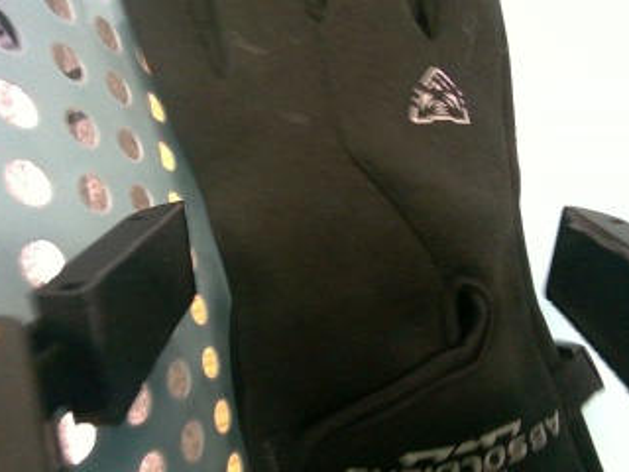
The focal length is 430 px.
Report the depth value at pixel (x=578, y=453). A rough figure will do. 4 in
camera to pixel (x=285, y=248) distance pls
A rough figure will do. 4 in
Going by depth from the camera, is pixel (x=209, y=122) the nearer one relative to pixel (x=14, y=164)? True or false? false
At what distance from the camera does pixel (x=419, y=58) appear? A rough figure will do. 4 in
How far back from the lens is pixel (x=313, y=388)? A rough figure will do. 4 in
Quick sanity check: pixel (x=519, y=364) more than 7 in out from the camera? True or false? false
